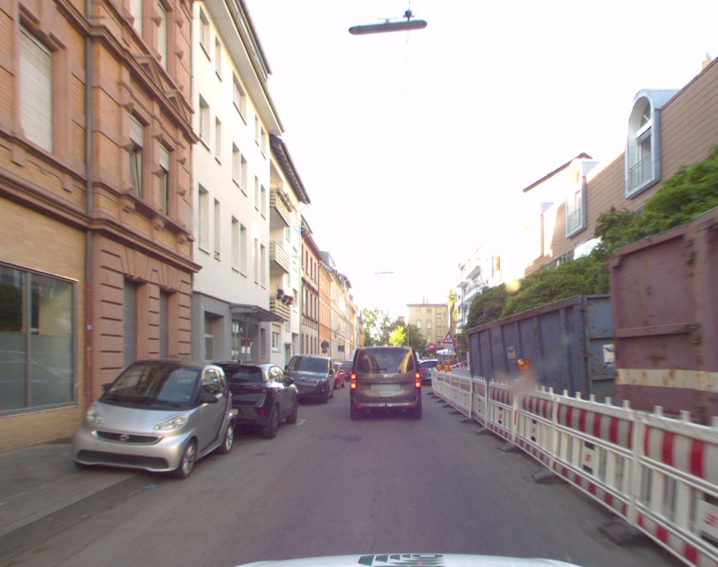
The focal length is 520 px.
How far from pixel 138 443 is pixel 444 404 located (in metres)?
11.7

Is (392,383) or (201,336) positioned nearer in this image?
(392,383)

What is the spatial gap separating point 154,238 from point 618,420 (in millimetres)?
11457

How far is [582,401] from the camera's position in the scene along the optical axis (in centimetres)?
552

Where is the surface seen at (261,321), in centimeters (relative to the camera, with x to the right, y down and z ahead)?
(-424, 174, 2322)

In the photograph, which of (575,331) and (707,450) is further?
(575,331)

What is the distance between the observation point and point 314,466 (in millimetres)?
7115

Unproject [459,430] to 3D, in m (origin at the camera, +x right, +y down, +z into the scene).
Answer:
(2.15, 3.12, 10.63)

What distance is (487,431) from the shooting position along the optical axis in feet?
34.1

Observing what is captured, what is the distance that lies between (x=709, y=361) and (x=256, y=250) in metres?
22.6

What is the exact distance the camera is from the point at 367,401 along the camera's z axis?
485 inches

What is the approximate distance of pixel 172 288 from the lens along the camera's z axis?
46.7 ft

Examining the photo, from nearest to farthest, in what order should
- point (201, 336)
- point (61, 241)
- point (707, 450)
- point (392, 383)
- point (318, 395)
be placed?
point (707, 450) < point (61, 241) < point (392, 383) < point (201, 336) < point (318, 395)

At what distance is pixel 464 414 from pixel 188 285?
8659 mm

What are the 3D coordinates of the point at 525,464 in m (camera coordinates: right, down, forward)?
(2.45, 2.61, 7.19)

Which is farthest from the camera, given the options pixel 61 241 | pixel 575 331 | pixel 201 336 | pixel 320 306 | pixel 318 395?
pixel 320 306

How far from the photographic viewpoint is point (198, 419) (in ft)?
24.2

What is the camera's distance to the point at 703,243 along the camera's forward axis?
385cm

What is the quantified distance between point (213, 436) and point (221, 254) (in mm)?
11953

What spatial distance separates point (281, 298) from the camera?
92.6 ft

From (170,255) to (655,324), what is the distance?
11.9 metres

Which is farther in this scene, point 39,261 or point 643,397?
point 39,261

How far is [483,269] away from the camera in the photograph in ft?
169
